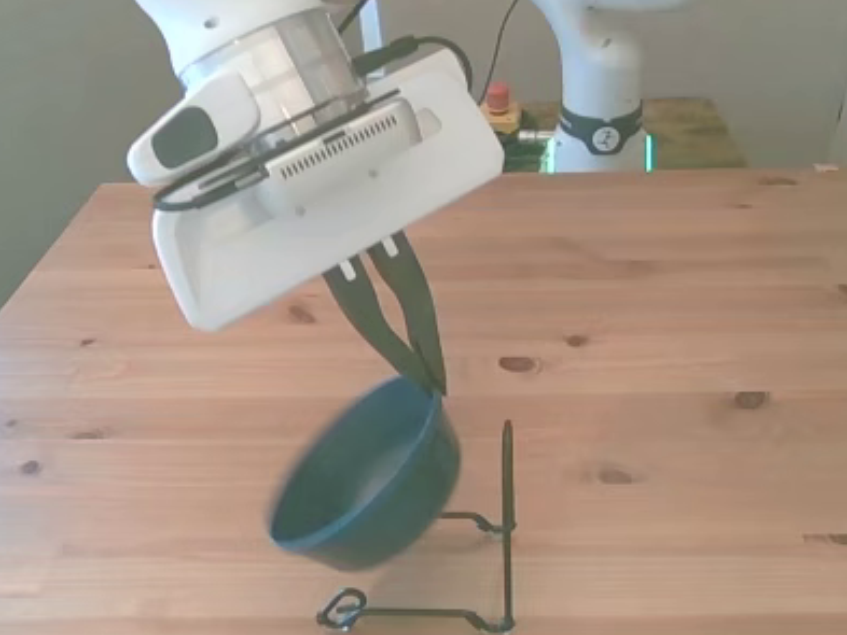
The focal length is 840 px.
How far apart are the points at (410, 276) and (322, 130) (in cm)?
9.6
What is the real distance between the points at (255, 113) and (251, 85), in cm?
1.4
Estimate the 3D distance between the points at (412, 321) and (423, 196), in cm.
7.2
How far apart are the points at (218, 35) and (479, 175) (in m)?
0.161
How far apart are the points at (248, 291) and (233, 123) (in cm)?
8.8
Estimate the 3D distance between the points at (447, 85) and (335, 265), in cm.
12.0
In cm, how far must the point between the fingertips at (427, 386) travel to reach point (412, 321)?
4.4
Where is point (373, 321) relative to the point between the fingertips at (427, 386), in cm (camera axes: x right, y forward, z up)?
-2.9, -2.5, 4.1
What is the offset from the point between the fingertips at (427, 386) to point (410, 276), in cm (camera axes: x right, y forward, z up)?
-0.9, -1.8, 6.6
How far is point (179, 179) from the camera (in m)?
0.417
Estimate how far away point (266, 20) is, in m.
0.415
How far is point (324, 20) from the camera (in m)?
0.442
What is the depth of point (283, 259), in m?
0.447
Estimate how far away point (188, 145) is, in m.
0.414
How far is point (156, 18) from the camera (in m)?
0.427
